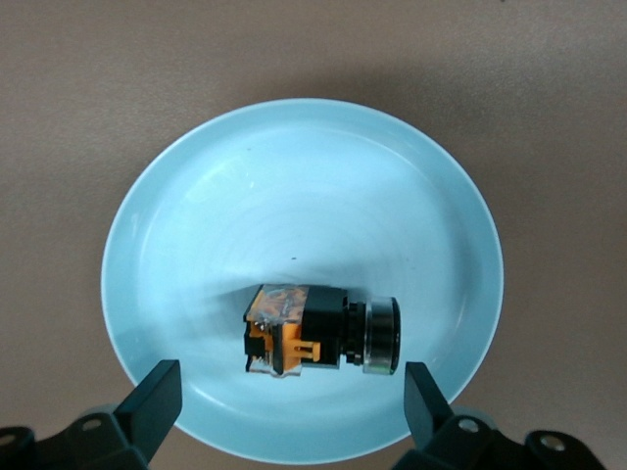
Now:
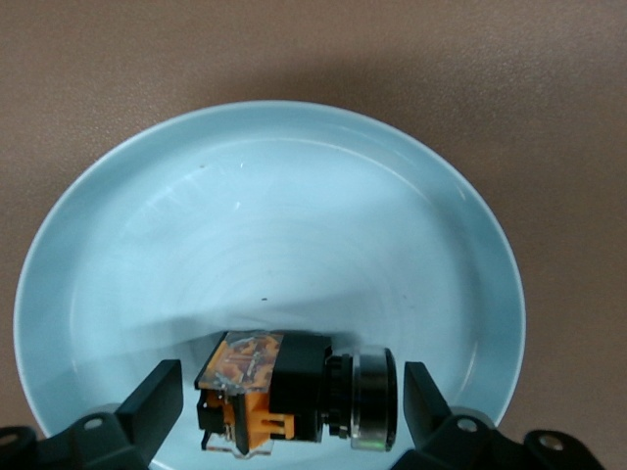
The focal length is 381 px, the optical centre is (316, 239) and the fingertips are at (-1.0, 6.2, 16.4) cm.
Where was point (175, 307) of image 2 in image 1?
[222, 264]
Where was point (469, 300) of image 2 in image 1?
[460, 263]
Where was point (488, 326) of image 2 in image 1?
[474, 286]
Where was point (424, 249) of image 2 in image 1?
[425, 220]
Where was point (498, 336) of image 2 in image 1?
[481, 294]
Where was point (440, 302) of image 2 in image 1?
[436, 264]
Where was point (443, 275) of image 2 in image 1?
[439, 242]
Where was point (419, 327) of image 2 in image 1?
[419, 284]
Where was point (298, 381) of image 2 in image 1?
[323, 318]
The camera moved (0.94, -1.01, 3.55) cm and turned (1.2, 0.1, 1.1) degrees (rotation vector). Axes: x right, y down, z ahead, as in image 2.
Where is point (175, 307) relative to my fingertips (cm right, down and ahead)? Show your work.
Same point in image 1: (222, 264)
Lens distortion: small
Without the rotation = (222, 264) rotated by (-1.2, -0.1, -1.1) degrees = (222, 274)
Shift in x = 222 − 175 = 47 px
Pixels from centre = 222 − 316 = -94 px
Depth = (focal length × move right − pixels from centre × move ahead) ÷ shift = (381 × 0.94 − (-94) × 3.55) ÷ 47 = (358.14 − (-333.7)) ÷ 47 = 691.84 ÷ 47 = 14.7 cm
Right of the camera = (x − centre x) × depth ÷ focal length = (175 − 316) × 14.7 ÷ 381 = -5.4 cm
Down from the camera = (y − centre y) × depth ÷ focal length = (307 − 239) × 14.7 ÷ 381 = 2.6 cm
Offset = (right, down, depth) − fingertips = (-5.4, 2.6, 14.7) − (-1.0, 6.2, 16.4) = (-4.4, -3.6, -1.7) cm
Between the fingers? no
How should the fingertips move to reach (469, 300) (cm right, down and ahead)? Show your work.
Same point in image 1: (460, 263)
Lens distortion: small
Without the rotation = (460, 263) rotated by (-1.2, -0.1, -1.1) degrees = (460, 268)
Shift in y = 268 − 300 = -32 px
Pixels from centre = 268 − 239 = 29 px
Depth = (focal length × move down − pixels from centre × move ahead) ÷ shift = (381 × (-1.01) − 29 × 3.55) ÷ (-32) = (-384.81 − 102.95) ÷ (-32) = -487.76 ÷ (-32) = 15.2 cm
Right of the camera = (x − centre x) × depth ÷ focal length = (469 − 316) × 15.2 ÷ 381 = 6.1 cm
Down from the camera = (y − centre y) × depth ÷ focal length = (300 − 239) × 15.2 ÷ 381 = 2.4 cm
Offset = (right, down, depth) − fingertips = (6.1, 2.4, 15.2) − (-1.0, 6.2, 16.4) = (7.1, -3.8, -1.2) cm
Between the fingers? no
